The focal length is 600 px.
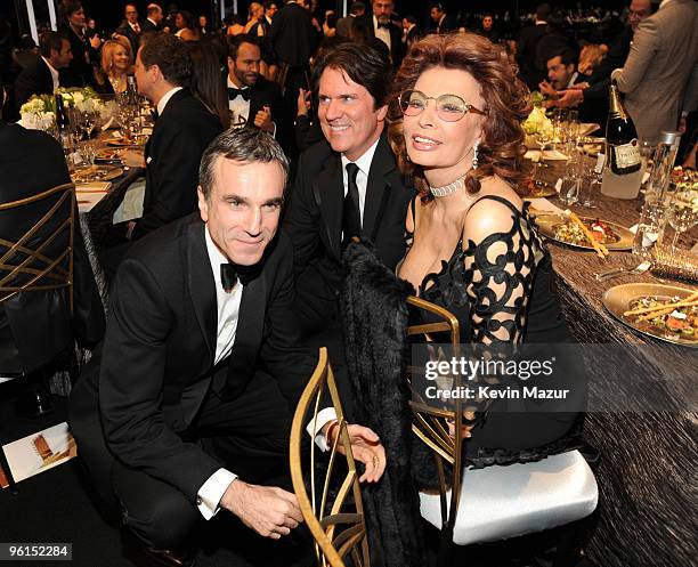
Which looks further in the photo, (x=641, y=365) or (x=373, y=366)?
(x=641, y=365)

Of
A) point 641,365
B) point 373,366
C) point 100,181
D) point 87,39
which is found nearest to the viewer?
point 373,366

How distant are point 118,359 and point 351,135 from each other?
1300 millimetres

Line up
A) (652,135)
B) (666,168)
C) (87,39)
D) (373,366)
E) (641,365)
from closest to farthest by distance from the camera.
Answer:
(373,366) → (641,365) → (666,168) → (652,135) → (87,39)

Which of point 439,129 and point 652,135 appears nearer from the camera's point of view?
point 439,129

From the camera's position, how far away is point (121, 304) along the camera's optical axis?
161cm

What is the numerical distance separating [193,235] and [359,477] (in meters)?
0.81

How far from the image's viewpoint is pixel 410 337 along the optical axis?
1.33m

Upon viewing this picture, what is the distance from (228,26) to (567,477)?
12714mm

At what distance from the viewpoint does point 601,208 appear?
8.87ft

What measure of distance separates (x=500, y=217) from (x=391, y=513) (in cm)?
81

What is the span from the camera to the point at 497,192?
1.70 metres

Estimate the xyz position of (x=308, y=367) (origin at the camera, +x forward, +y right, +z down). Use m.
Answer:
(2.04, -0.14, 0.29)

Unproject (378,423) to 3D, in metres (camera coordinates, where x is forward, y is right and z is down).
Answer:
(1.43, 0.07, 0.33)

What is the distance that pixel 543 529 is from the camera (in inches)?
62.4

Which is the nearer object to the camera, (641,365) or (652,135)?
(641,365)

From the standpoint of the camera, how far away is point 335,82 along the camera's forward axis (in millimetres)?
2443

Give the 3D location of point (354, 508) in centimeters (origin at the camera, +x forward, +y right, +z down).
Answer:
(195, 2, 73)

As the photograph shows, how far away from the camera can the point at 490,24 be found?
39.0 feet

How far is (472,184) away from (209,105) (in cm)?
243

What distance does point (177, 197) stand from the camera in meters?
3.23

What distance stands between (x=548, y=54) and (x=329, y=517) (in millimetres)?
6691

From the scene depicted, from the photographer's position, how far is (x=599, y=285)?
6.42 ft
